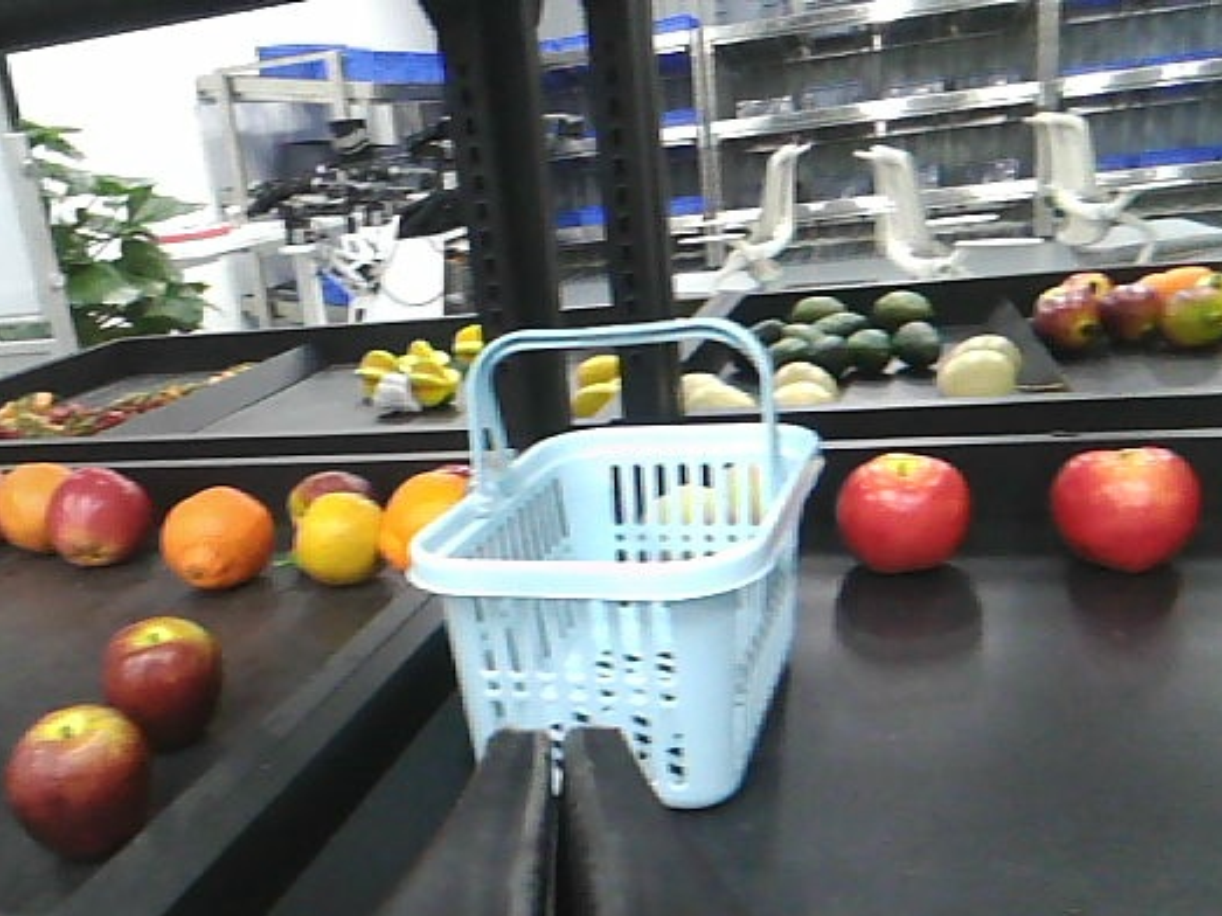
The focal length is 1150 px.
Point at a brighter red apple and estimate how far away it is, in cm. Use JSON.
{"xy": [78, 769], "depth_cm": 62.2}
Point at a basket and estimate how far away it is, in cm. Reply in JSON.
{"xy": [613, 566], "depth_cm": 55.8}
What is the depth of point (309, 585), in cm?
103.2
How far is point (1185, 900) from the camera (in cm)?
51.0
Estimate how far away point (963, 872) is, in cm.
54.5
